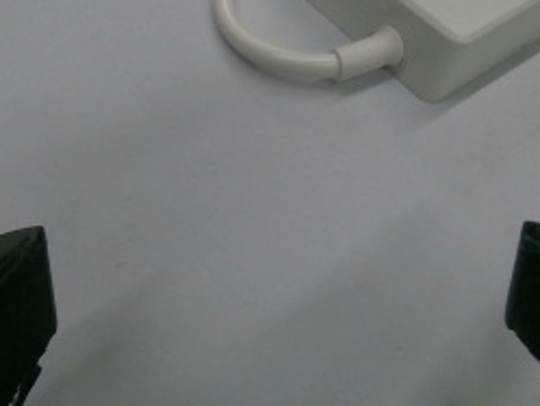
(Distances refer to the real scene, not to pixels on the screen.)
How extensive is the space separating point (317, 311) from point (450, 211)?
0.048 meters

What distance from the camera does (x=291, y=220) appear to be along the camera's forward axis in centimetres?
13.0

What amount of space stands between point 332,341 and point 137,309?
4.8 centimetres

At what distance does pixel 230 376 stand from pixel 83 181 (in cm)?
6.8

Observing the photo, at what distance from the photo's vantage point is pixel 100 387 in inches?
4.13

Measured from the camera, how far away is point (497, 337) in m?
0.118

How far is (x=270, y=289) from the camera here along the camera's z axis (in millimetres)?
120

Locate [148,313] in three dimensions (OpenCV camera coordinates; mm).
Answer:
(-30, 27, 114)

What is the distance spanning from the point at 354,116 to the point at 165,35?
70mm

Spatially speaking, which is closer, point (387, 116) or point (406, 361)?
point (406, 361)

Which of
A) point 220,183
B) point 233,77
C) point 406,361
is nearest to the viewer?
point 406,361

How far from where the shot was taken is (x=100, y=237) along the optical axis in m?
0.123

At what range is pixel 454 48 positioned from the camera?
0.448 feet

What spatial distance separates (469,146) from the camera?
0.480ft

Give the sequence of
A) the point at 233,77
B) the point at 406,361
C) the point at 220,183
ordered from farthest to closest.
the point at 233,77
the point at 220,183
the point at 406,361

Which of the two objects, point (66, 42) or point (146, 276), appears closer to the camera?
point (146, 276)

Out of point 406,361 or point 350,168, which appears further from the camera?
point 350,168

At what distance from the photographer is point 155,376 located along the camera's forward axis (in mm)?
107

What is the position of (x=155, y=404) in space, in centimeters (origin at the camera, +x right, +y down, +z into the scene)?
(-2.6, 4.6, 10.4)

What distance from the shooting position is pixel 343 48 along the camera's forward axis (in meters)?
0.146

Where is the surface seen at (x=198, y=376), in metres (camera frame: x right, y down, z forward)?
(-0.017, 0.040, 0.108)

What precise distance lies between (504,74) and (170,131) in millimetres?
111

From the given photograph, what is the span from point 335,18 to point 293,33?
0.015m
